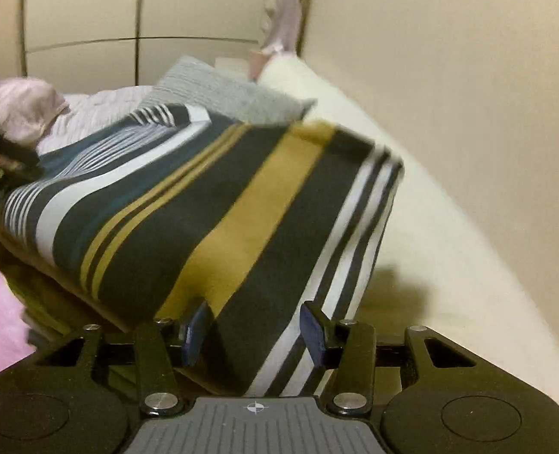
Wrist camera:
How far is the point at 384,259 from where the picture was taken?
Approximately 36.9 centimeters.

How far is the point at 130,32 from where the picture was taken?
Approximately 167.0 centimeters.

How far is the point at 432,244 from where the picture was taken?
Approximately 35.3 centimeters.

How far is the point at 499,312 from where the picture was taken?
Approximately 26.7 centimeters.

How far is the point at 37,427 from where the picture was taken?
Approximately 3.6 centimeters.

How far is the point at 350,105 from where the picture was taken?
Approximately 74.5 centimeters.

